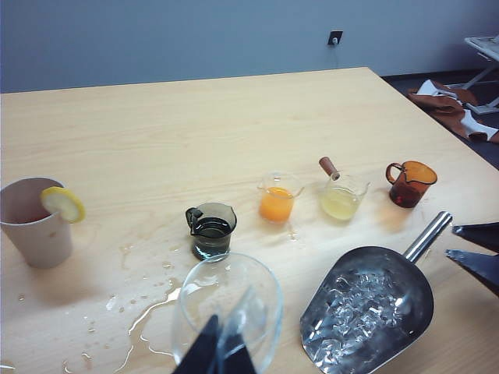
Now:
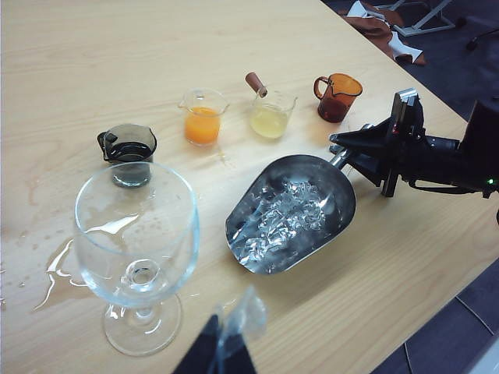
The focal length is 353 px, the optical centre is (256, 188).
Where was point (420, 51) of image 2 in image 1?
[496, 130]
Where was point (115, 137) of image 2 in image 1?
[201, 213]
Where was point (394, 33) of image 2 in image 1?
[467, 111]
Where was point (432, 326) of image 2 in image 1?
out of view
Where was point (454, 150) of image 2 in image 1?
moved
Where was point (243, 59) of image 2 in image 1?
[317, 142]
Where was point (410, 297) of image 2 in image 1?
out of view
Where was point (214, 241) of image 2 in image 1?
[281, 323]
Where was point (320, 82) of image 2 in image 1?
[393, 168]
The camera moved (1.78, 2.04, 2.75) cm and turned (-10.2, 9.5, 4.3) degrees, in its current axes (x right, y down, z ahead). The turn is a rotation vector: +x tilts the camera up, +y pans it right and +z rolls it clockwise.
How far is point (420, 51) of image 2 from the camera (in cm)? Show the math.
Same point in image 1: (496, 130)
Lens distortion: small
Without the rotation = (496, 130) rotated by (10.2, -9.5, -4.3) degrees = (421, 56)
Parallax in y = 56 - 51 = 5 px, too small to triangulate
Depth by eye ≈ 233.4 cm
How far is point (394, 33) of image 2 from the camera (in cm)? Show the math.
Same point in image 1: (467, 111)
Lens distortion: small
Without the rotation = (467, 111) rotated by (10.2, -9.5, -4.3) degrees = (395, 37)
Parallax in y = 37 - 33 = 4 px, too small to triangulate
Depth by eye ≈ 247.9 cm
